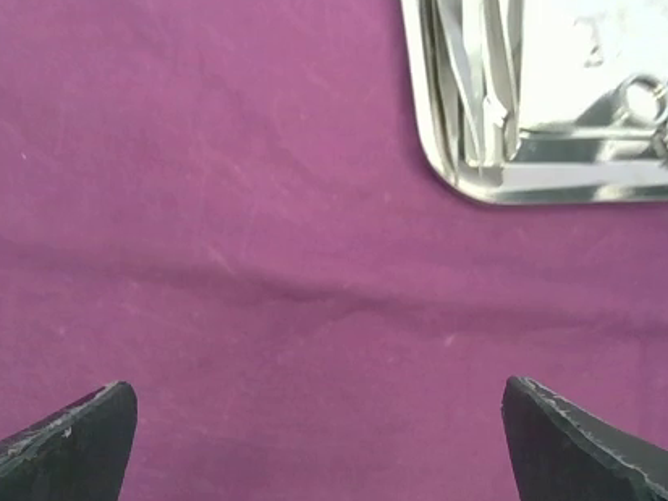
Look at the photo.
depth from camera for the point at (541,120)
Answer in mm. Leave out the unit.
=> 282
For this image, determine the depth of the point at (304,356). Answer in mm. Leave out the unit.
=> 239
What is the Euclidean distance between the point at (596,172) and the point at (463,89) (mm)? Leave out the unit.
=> 70
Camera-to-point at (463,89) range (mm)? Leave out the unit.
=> 280
